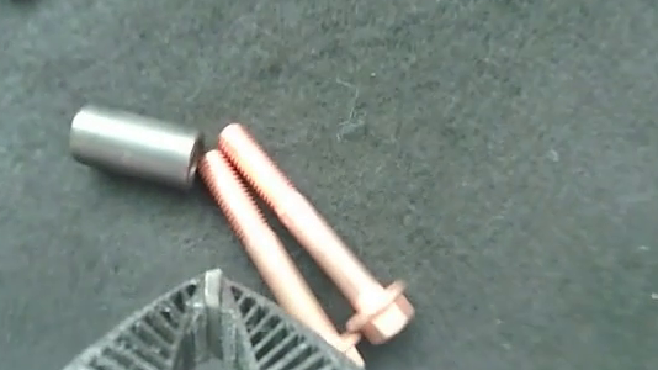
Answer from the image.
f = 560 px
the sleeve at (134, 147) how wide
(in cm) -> about 1.8 centimeters
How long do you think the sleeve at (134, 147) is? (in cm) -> about 3.6 centimeters
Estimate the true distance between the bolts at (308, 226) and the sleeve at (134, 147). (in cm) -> about 5.3 centimeters
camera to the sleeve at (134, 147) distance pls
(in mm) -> about 157 millimeters
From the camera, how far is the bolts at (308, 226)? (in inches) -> about 6.2 inches
